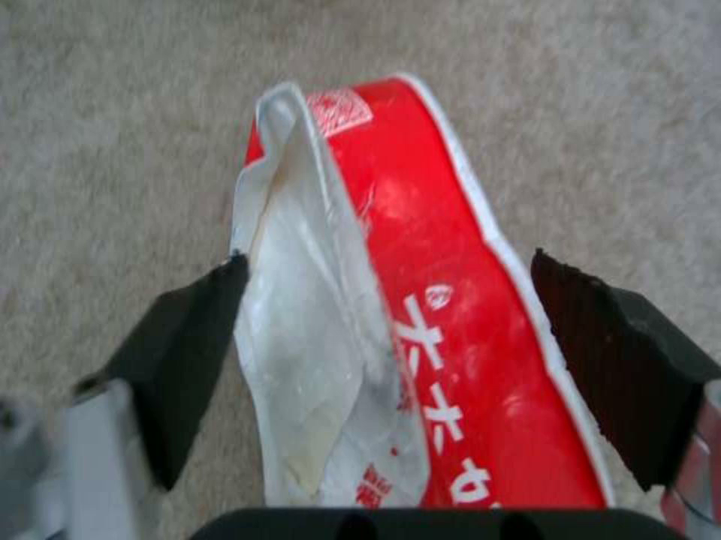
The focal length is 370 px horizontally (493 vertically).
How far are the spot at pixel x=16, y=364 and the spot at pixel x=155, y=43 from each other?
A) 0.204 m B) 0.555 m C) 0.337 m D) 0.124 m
D
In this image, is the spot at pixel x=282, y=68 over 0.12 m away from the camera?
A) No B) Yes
B
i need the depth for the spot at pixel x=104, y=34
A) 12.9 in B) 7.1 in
B
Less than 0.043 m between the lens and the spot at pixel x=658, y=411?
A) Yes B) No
B
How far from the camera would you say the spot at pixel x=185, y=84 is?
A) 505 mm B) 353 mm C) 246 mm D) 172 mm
D
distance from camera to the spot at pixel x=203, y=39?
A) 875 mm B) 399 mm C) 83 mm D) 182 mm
D
